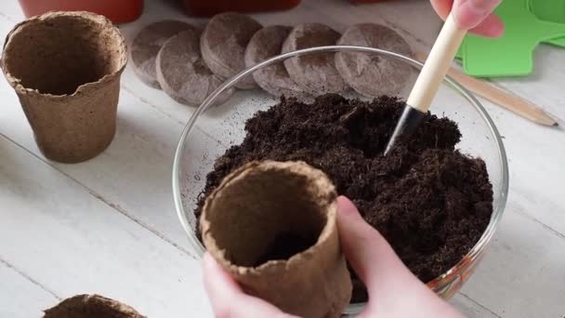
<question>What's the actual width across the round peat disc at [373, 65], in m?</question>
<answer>0.048 m</answer>
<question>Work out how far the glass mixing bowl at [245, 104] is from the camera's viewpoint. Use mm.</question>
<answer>678 mm</answer>
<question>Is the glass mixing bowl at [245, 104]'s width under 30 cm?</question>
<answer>yes</answer>
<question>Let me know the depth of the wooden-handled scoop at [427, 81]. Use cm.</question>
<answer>58.7 cm</answer>
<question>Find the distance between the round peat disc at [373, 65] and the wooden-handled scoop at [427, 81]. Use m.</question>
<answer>0.101 m</answer>
